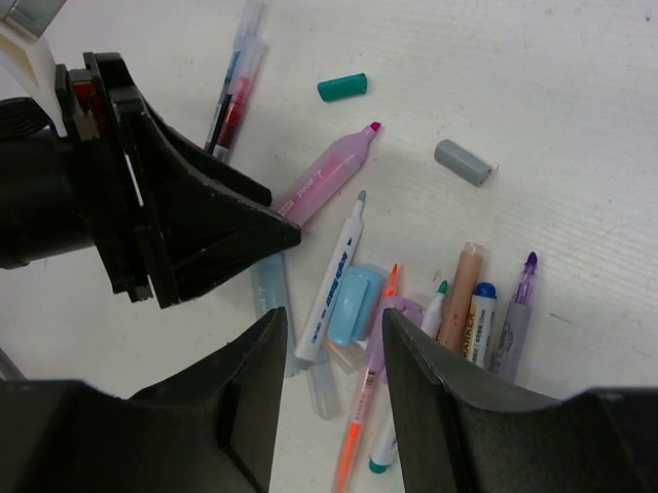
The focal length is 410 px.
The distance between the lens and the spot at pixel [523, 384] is 20 centimetres.
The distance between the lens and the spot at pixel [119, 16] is 39 centimetres.
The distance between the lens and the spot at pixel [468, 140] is 22 centimetres.
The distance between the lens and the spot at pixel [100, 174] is 16 centimetres.
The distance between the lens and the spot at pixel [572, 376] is 19 centimetres.
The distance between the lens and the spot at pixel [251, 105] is 30 centimetres.
